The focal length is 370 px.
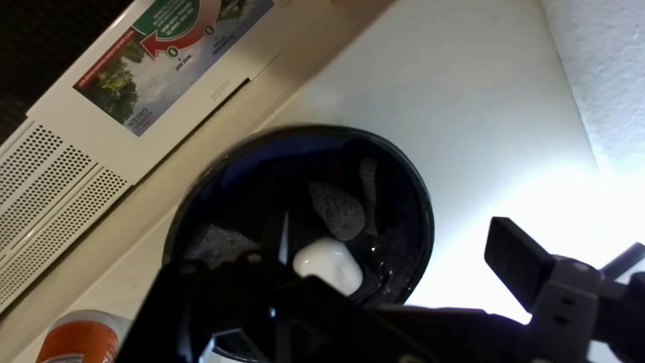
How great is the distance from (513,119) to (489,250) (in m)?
0.206

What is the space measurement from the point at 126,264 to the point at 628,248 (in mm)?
555

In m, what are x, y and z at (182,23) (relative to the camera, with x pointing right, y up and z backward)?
(-0.136, 0.154, -0.358)

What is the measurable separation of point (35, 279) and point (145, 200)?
0.182 m

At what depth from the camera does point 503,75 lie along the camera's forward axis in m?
0.296

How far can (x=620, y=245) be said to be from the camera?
18.72 inches

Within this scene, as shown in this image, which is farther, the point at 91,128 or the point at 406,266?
the point at 91,128

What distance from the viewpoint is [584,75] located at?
0.996ft

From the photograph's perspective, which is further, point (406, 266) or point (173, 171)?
point (173, 171)

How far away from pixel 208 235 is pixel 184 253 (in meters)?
0.018

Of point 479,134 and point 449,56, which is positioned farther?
point 479,134

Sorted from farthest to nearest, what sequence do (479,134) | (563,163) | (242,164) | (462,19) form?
(563,163), (479,134), (462,19), (242,164)

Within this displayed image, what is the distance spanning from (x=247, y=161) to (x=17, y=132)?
29.5 centimetres

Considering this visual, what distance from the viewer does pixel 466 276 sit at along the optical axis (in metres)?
0.427

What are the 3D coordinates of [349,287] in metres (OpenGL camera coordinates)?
(0.021, -0.083, -0.294)

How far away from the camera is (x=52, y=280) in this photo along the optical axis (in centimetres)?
43.1

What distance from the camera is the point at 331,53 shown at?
0.839 ft

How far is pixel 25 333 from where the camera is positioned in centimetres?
35.5

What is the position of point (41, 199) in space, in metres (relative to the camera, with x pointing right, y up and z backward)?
(-0.304, -0.018, -0.399)

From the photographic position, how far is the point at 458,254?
40.1cm

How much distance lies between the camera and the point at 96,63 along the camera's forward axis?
353 millimetres

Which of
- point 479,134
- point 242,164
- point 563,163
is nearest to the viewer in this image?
point 242,164

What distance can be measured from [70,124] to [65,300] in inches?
7.10
